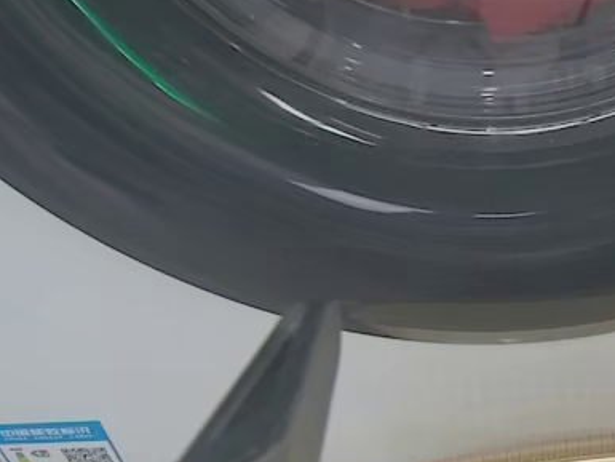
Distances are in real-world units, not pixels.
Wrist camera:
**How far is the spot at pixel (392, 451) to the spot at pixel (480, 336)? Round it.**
About 14 cm apart.

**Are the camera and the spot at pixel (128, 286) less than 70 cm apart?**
Yes.

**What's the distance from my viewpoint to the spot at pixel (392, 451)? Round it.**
The spot at pixel (392, 451) sits about 44 cm away.

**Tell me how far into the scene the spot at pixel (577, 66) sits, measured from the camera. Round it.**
Depth: 30 cm.

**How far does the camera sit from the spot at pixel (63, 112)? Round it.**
It's roughly 29 cm from the lens.

